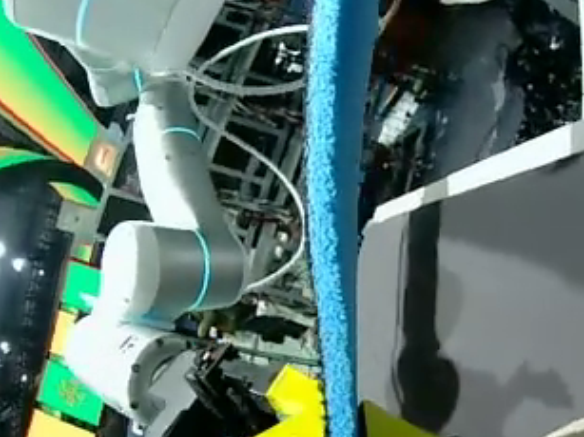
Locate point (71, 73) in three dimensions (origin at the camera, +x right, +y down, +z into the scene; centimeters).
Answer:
(-341.2, -222.5, 517.1)

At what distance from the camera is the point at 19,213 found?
5095 millimetres

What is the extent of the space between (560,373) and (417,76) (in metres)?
2.820

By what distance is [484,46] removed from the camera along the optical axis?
2222mm

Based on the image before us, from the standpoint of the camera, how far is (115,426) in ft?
18.985

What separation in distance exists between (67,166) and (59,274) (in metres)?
1.951

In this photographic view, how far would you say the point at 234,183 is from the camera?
2.368 meters

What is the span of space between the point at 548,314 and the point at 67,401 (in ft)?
24.621

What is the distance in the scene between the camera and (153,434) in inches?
9.85

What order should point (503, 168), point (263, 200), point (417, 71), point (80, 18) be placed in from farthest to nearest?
point (417, 71)
point (263, 200)
point (503, 168)
point (80, 18)

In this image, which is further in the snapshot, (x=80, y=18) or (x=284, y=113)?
(x=284, y=113)

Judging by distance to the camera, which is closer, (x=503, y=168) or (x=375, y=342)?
(x=503, y=168)

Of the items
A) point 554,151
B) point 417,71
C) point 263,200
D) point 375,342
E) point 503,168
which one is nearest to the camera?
point 554,151

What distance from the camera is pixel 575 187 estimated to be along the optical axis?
32.2 cm

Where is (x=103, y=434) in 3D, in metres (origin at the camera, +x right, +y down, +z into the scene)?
(-3.412, 3.511, 5.658)

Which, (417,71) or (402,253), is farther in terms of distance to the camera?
(417,71)

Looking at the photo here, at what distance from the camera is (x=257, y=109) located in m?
2.391

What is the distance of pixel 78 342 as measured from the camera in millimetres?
397

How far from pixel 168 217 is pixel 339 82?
16.82 inches

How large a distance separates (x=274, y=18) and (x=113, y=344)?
2431mm

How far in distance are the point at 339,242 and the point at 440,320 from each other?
0.485 m

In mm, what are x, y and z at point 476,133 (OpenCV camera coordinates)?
(983, -482, 1998)

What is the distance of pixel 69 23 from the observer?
0.808 ft
